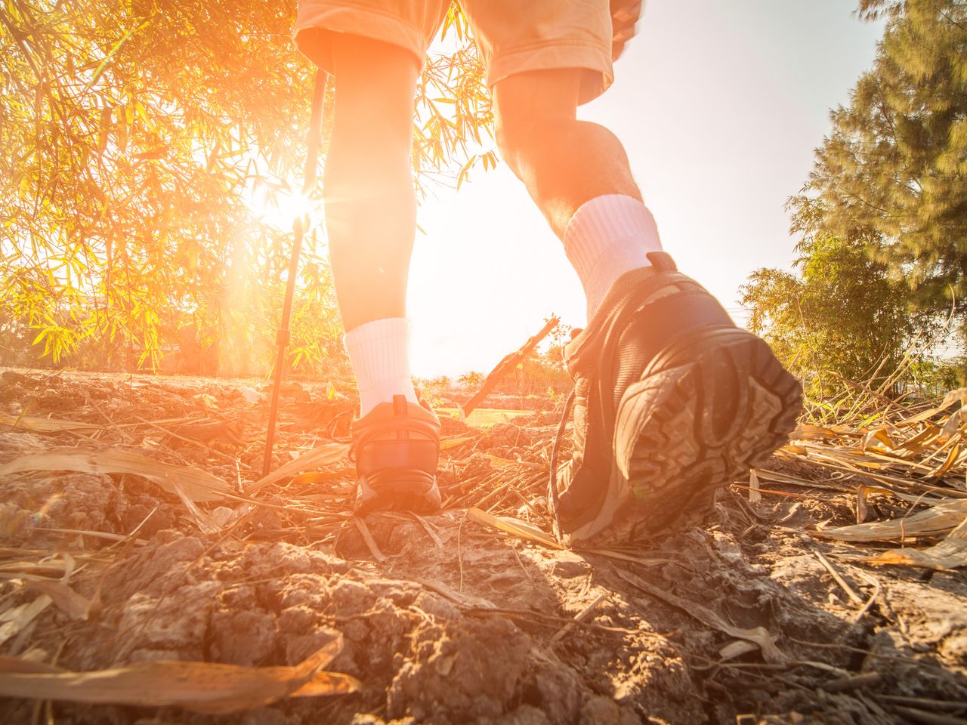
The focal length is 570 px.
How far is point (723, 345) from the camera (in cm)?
39.7
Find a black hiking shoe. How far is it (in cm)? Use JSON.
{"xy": [666, 405], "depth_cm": 39.4}
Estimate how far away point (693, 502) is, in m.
0.433
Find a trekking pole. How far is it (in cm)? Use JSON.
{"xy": [294, 262], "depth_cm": 75.9}
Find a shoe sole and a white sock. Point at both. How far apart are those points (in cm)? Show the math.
Shoe sole: pixel (700, 423), depth ≈ 39.6 cm
White sock: pixel (610, 242), depth ≈ 50.6 cm
Offset across the image ≈ 15.3 cm
Depth offset = 50.6 - 39.6 = 11.0 cm
Total distance = √(offset across the image² + depth offset²) = √(15.3² + 11.0²) = 18.8 cm
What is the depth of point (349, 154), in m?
0.628
